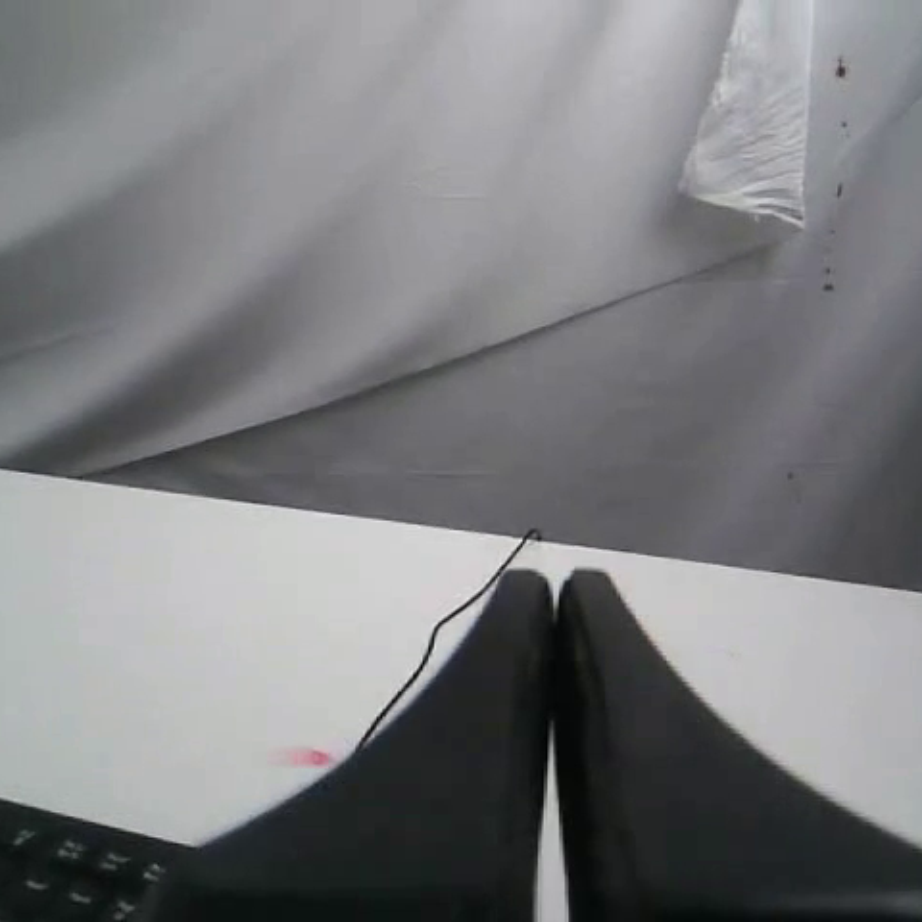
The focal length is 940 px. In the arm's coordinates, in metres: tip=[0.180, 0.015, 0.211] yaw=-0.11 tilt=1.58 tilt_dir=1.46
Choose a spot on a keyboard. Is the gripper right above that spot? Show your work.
Keyboard: at (8, 863)
Spot straight below the gripper: below the picture
Offset right in the picture ≈ -0.196 m
Offset up in the picture ≈ 0.190 m
Picture right, in the arm's axes = (cos(yaw), sin(yaw)) = (cos(-0.11), sin(-0.11)) = (0.994, -0.110)
Picture up, in the arm's axes = (-sin(yaw), cos(yaw)) = (0.110, 0.994)
Move = offset right × picture right + offset up × picture up = -0.196 × (0.994, -0.110) + 0.190 × (0.110, 0.994) = (-0.174, 0.210) m
Target = tip + move = (0.180, 0.015) + (-0.174, 0.210) = (0.006, 0.225) m
Distance to move = √((-0.174)² + 0.210²) = 0.273 m
Lined up (within 0.02 m)? 0.273 ≥ 0.02, so no
